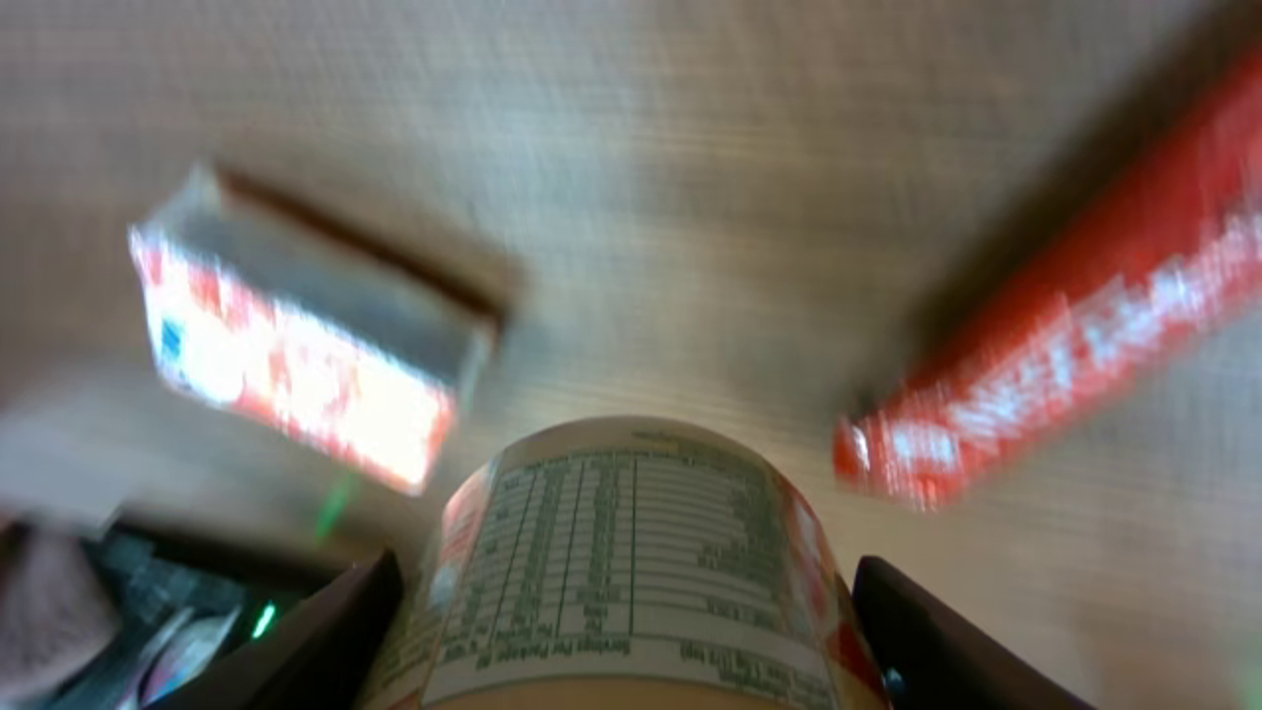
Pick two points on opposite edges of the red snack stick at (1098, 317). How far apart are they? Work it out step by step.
Real span: about 2.4 cm
Edges: (1042, 254), (1142, 366)
Span in the image = sqrt((1142 - 1042)^2 + (366 - 254)^2) = 150 px
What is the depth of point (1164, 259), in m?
0.087
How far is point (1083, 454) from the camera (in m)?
0.137
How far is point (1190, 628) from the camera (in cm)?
17.9
